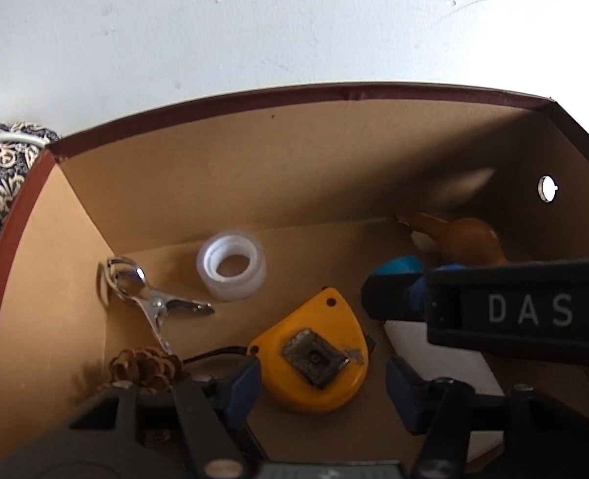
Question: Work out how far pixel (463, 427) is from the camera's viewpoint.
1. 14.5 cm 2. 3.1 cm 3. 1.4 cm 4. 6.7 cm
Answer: 4. 6.7 cm

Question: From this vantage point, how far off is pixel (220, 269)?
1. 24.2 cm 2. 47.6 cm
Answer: 1. 24.2 cm

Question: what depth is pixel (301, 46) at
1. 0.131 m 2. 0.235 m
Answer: 2. 0.235 m

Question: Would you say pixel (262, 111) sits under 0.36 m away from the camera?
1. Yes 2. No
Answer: 1. Yes

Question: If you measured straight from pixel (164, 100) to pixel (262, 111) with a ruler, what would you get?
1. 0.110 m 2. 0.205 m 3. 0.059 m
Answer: 1. 0.110 m

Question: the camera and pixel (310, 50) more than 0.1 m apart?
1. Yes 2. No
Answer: 1. Yes

